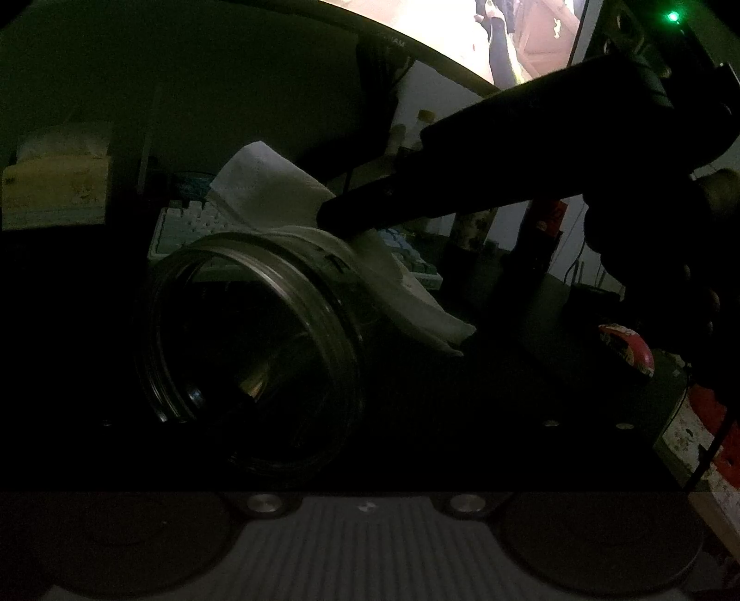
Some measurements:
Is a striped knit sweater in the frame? no
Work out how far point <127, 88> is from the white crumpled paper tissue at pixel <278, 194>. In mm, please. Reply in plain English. 468 millimetres or so.
